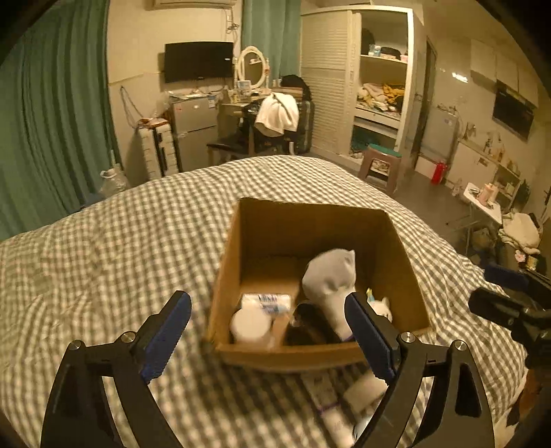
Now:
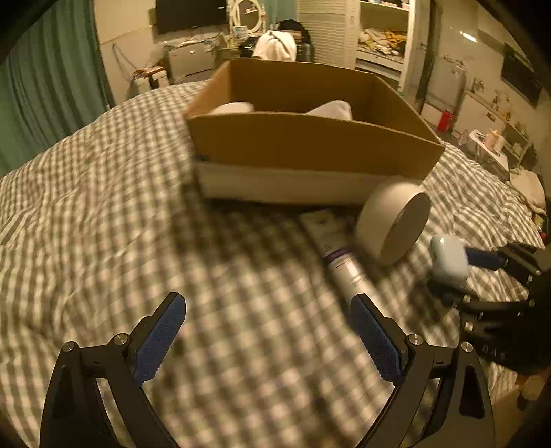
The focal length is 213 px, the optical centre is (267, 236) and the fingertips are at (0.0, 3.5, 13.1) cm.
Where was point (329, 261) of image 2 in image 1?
[321, 412]
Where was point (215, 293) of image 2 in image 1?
[239, 438]
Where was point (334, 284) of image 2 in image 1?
[323, 425]
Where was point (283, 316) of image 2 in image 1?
out of view
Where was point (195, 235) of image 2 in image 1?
[219, 395]
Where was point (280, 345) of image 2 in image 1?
out of view
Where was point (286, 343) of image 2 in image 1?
out of view
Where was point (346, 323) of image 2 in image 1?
out of view
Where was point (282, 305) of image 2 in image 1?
[285, 445]
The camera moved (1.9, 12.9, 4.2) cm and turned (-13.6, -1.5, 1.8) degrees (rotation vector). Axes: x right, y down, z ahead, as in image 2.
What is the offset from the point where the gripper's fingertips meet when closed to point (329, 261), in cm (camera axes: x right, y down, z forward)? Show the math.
Same point in image 1: (321, 412)
Lens distortion: too large to triangulate
Depth by eye: about 17.1 cm
Right of the camera: about 5.2 cm
Down from the camera: about 2.1 cm
From the fingertips = (right, down, depth) - fingertips = (5.2, 2.1, 17.1) - (0.0, 3.5, 13.1) = (5.2, -1.4, 4.0) cm
If I closed now, would that point be between the fingertips? no
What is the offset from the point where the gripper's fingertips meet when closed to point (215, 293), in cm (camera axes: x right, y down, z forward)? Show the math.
Same point in image 1: (239, 438)
Lens distortion: too large to triangulate
Depth by eye: about 14.6 cm
Right of the camera: about -3.8 cm
Down from the camera: about 4.1 cm
From the fingertips = (right, down, depth) - fingertips = (-3.8, 4.1, 14.6) - (0.0, 3.5, 13.1) = (-3.8, 0.6, 1.5) cm
If I closed now, would that point be between the fingertips? maybe
